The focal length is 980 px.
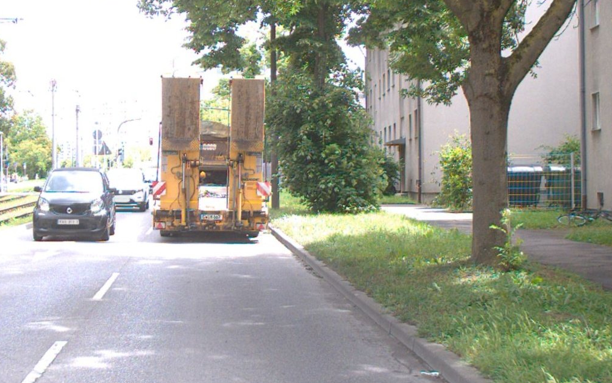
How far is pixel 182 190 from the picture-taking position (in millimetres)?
20619

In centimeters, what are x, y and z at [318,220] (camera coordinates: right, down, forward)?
(28, 68, 2445)

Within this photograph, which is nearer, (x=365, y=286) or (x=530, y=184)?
(x=365, y=286)

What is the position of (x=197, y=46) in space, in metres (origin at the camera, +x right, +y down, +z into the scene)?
(-3.22, -4.13, 28.87)

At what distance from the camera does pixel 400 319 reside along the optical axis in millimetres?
9808

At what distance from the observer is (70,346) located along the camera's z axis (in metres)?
8.48

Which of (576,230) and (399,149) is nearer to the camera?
(576,230)

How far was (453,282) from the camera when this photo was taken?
1168 cm

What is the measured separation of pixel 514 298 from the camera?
10.2 metres

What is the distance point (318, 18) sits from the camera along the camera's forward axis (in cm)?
3400

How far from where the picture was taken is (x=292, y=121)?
29.9 m

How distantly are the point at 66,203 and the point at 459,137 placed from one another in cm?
1579

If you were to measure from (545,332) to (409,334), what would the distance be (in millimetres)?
1334

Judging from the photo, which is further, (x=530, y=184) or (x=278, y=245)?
(x=530, y=184)

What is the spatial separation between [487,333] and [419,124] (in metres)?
31.1

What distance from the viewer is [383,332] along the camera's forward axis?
31.7ft

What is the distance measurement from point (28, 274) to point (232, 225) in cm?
716

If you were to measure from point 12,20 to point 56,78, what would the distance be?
42.7 metres

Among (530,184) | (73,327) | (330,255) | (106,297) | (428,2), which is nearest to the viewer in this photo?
(73,327)

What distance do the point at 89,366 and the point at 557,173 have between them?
26.3 m

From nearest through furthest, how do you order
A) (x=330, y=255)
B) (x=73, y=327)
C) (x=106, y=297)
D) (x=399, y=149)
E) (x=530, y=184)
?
(x=73, y=327)
(x=106, y=297)
(x=330, y=255)
(x=530, y=184)
(x=399, y=149)

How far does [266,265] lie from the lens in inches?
637

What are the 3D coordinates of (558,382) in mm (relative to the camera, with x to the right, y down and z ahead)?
(1560, 1124, 6236)
